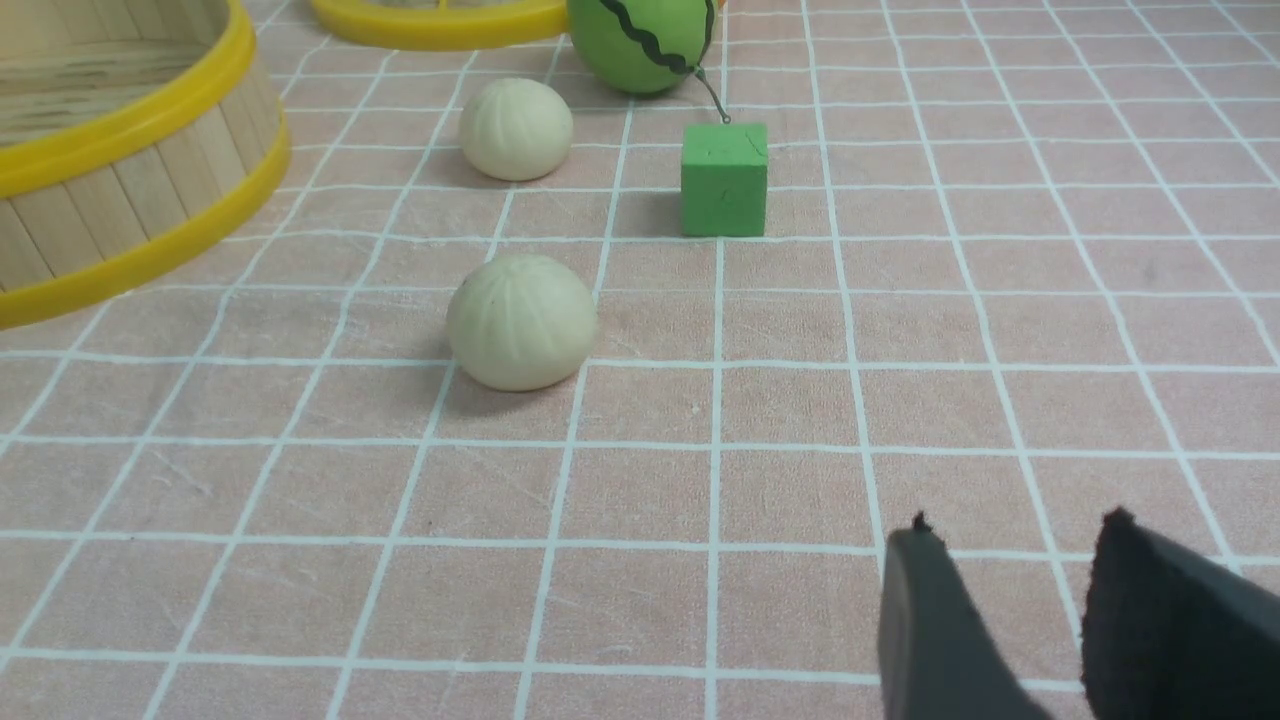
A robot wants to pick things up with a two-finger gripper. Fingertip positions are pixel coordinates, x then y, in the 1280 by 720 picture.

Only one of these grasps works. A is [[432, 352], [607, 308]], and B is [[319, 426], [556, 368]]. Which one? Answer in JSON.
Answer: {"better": "A", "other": "finger_hits_object"}

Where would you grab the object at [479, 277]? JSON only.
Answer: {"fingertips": [[415, 376], [636, 324]]}

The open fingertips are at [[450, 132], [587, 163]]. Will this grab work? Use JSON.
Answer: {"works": true}

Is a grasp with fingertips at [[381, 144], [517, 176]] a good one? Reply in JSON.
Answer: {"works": false, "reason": "slips"}

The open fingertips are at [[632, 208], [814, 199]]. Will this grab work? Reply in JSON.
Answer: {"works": true}

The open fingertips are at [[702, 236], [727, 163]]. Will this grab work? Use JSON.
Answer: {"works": true}

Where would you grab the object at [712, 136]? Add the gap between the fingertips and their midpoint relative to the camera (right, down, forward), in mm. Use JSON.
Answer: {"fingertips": [[660, 197], [789, 198]], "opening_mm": 57, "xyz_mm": [29, -80, 404]}

